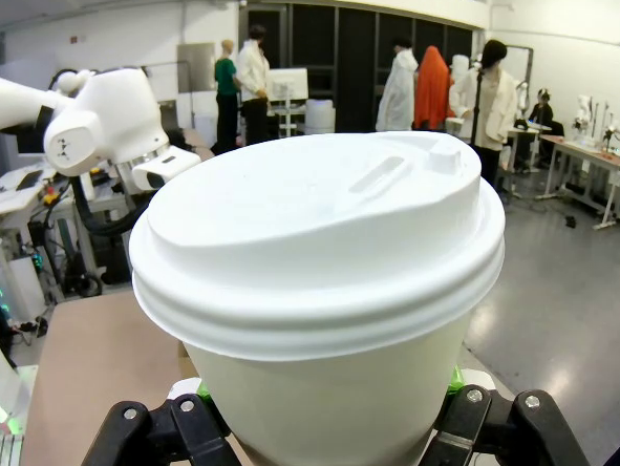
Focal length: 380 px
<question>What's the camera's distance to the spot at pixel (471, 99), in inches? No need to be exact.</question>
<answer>The spot at pixel (471, 99) sits about 110 inches away.</answer>
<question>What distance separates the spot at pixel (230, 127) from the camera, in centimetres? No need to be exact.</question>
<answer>Depth: 466 centimetres.</answer>
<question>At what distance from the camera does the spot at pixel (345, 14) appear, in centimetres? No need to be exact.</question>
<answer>636 centimetres, roughly.</answer>
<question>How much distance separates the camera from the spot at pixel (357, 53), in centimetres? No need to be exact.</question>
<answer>678 centimetres or so.</answer>
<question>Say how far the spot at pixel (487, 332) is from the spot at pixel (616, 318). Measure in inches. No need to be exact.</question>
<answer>Approximately 45 inches.</answer>
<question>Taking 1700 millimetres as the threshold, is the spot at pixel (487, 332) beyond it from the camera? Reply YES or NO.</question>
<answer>YES</answer>
